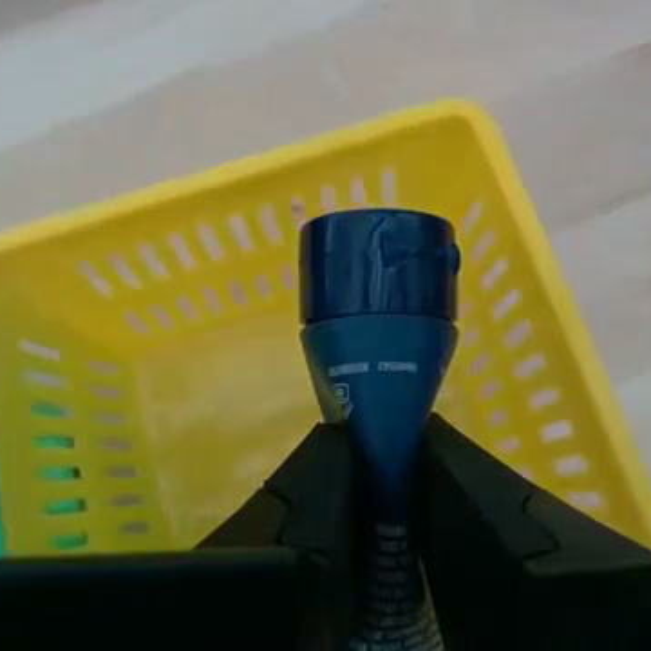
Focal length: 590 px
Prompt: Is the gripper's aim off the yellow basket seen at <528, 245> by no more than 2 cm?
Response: No

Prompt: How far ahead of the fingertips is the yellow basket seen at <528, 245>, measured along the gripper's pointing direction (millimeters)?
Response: About 13 mm along the axis.

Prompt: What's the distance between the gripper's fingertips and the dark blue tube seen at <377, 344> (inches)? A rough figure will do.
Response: Around 1 in, I'd say.

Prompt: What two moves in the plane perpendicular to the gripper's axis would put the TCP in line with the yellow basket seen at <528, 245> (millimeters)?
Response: Move the gripper 28 mm to the right and 33 mm up.

